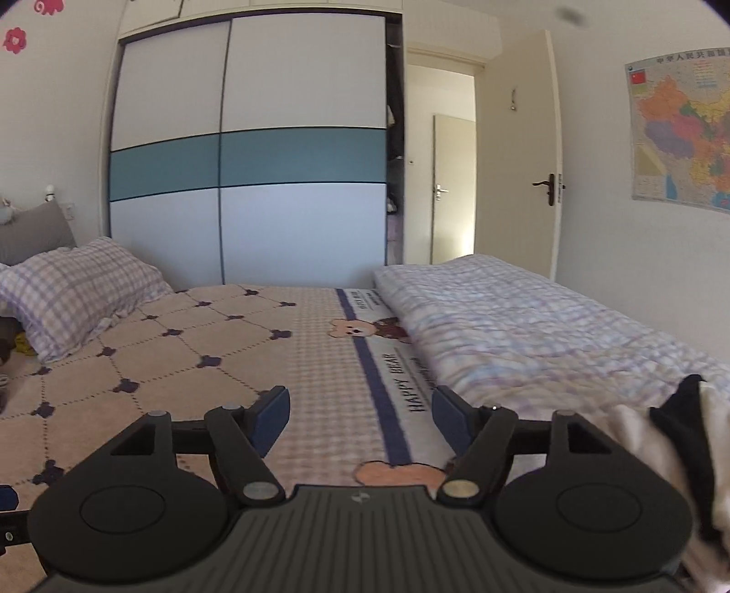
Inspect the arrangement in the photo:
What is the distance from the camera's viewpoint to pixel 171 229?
62.35 inches

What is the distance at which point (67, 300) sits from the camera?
2.208 feet

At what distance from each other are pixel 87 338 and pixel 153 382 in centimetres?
38.6

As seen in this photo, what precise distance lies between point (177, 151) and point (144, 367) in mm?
1367

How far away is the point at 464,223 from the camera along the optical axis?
3580 millimetres

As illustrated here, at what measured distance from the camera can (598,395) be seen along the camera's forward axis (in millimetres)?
373

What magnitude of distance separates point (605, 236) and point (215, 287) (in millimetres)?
1858

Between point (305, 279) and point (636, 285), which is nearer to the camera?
point (636, 285)

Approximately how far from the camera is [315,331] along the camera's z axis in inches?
33.80

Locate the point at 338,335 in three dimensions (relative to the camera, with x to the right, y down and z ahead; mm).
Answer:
(-52, 64, 832)

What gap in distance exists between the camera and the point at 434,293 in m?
0.89

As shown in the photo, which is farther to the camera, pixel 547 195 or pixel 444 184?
pixel 444 184

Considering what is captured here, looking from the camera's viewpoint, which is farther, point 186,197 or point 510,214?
point 510,214

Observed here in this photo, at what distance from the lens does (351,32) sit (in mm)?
1379

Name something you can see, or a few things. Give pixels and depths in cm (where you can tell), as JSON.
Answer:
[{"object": "checked quilt", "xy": [525, 329], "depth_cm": 65.4}, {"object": "folded clothes", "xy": [662, 438]}]

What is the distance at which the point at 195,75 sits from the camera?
1.35 meters

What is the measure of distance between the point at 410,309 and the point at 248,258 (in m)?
1.16

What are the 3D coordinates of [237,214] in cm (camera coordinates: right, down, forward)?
(-62.4, -48.5, 161.2)
